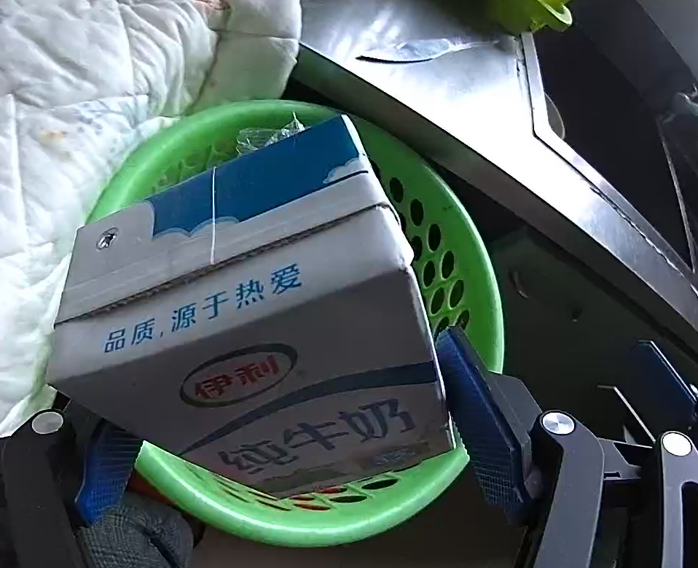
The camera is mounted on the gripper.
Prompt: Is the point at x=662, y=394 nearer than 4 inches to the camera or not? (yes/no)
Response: No.

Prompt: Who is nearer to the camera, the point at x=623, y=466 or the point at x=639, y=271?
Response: The point at x=623, y=466.

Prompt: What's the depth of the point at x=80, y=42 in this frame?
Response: 6.6 inches.

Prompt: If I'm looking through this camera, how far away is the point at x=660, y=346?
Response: 20.7 inches.

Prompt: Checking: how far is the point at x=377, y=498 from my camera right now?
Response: 9.6 inches.

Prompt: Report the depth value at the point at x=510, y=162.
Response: 13.1 inches.

